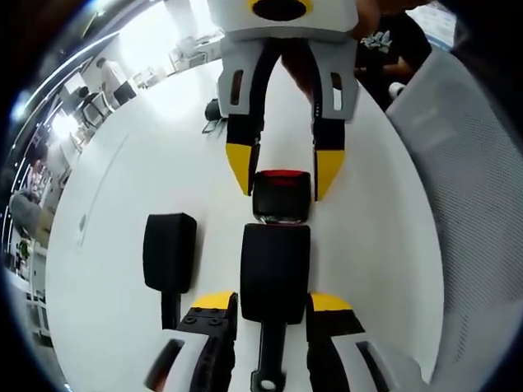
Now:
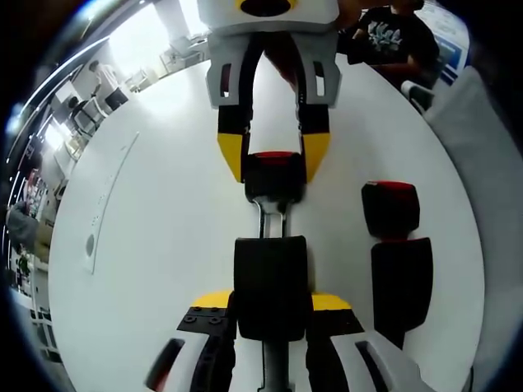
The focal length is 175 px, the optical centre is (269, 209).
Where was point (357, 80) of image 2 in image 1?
hidden
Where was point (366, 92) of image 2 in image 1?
hidden
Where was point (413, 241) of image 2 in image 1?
[284, 226]
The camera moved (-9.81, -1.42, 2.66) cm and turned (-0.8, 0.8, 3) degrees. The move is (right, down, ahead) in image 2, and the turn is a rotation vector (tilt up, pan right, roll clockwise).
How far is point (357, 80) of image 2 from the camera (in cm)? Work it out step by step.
In image 1: hidden, so can't triangulate
Depth ≈ 24.2 cm
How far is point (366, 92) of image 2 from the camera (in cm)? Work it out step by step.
In image 1: hidden, so can't triangulate
Depth ≈ 22.0 cm
